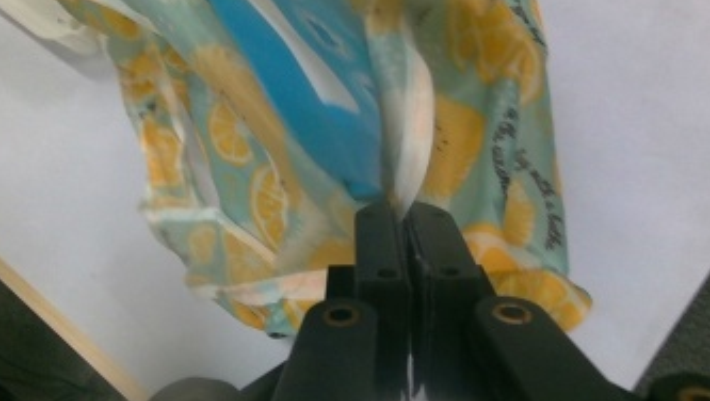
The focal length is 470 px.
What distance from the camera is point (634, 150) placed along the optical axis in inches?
11.15

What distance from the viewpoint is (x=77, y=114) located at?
0.359m

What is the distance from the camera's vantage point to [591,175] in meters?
0.285

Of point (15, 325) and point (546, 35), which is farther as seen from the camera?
point (15, 325)

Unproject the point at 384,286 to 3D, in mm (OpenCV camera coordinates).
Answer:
(5, 15, 79)

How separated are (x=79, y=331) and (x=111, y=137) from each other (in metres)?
0.145

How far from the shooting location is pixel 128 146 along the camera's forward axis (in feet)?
1.136

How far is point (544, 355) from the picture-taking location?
0.196 feet

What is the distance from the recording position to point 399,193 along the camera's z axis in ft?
0.418

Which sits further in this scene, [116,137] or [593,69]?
[116,137]

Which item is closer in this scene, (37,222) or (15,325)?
(37,222)

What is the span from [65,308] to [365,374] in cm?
35.8

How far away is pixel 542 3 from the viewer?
30.8 cm

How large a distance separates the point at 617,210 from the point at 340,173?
0.223 metres

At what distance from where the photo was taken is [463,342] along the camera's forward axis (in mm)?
78

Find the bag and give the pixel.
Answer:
(485, 118)

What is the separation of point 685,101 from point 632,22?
0.060 meters

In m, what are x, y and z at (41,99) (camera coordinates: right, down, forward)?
(-0.247, -0.080, 0.367)
